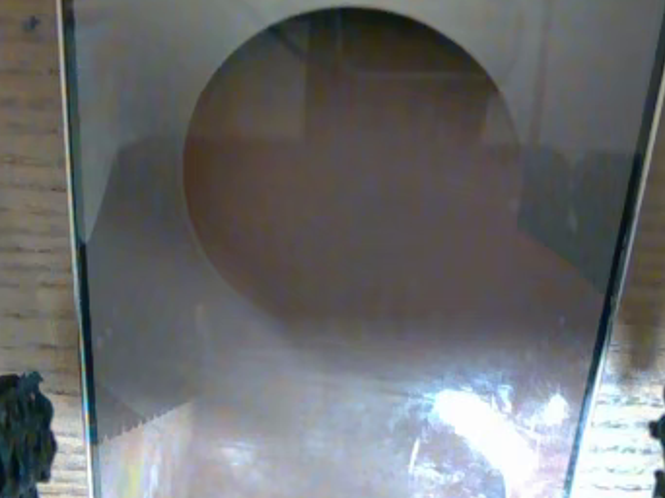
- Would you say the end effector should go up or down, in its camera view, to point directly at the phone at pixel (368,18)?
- Move up in the image.
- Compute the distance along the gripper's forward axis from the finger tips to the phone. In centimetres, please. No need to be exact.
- About 1 centimetre, forward only.
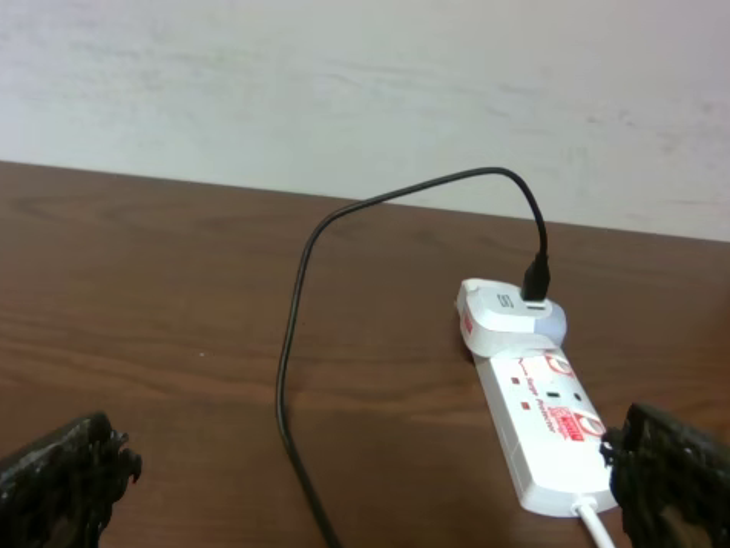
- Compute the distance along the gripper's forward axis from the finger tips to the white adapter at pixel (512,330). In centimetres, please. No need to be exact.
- About 22 centimetres, forward only.
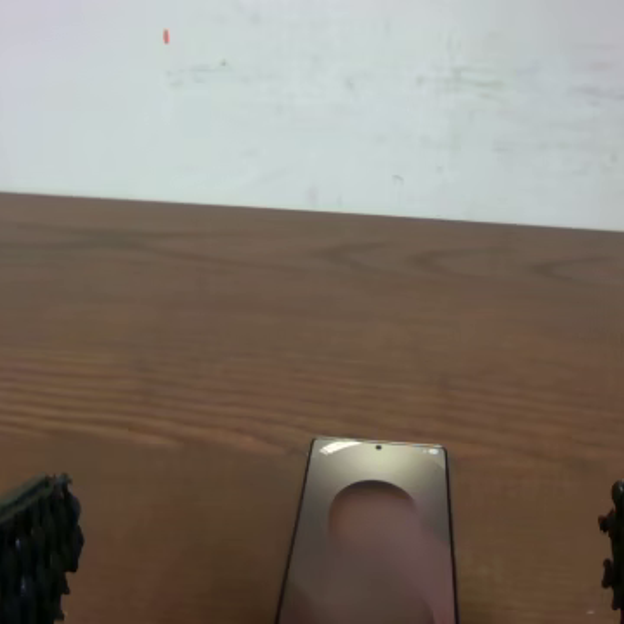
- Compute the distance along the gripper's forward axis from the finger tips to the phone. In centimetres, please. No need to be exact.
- About 12 centimetres, forward only.
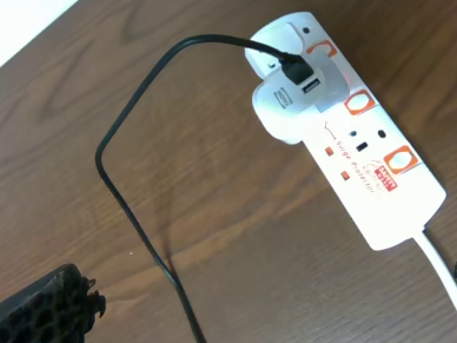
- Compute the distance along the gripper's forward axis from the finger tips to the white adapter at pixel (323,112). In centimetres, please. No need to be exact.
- About 19 centimetres, forward only.
